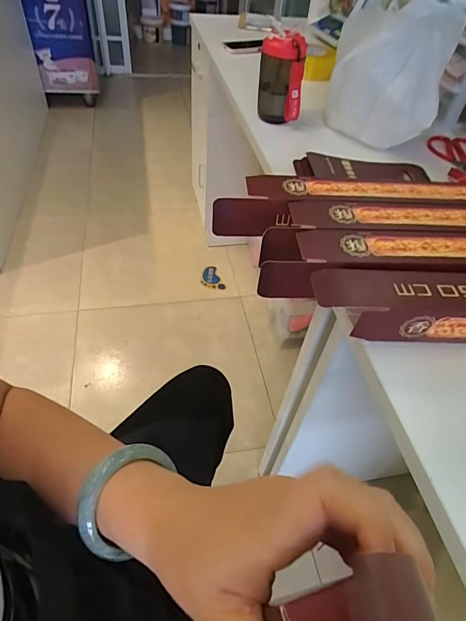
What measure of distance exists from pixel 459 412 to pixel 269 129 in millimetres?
696

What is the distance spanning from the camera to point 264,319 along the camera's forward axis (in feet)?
4.961

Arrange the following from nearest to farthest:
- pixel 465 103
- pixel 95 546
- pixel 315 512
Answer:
pixel 315 512 < pixel 95 546 < pixel 465 103

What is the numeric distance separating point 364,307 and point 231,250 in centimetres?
149.1

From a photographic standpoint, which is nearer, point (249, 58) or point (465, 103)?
point (465, 103)

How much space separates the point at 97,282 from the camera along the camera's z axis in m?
1.572

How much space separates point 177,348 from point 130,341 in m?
0.173

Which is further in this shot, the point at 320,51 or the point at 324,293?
the point at 320,51

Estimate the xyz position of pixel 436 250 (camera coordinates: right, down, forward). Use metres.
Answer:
(0.249, -0.073, 0.477)

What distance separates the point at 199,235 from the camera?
1858 mm

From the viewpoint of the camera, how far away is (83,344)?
1.384m

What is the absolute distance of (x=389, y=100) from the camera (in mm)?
702

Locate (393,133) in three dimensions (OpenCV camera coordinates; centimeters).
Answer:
(30.4, -33.6, 73.9)

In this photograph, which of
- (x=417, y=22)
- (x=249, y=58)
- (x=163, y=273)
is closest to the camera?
(x=417, y=22)

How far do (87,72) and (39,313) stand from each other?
1.766m

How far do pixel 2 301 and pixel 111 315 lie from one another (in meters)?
0.410

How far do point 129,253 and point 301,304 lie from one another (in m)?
0.817

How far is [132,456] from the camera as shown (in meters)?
0.262

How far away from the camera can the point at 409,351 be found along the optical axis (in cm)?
44.4

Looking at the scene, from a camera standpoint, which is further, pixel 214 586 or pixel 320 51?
pixel 320 51

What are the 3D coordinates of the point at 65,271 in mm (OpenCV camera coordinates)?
(-674, -157, 1565)

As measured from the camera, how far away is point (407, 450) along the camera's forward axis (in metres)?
0.367

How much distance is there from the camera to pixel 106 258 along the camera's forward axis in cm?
164.1
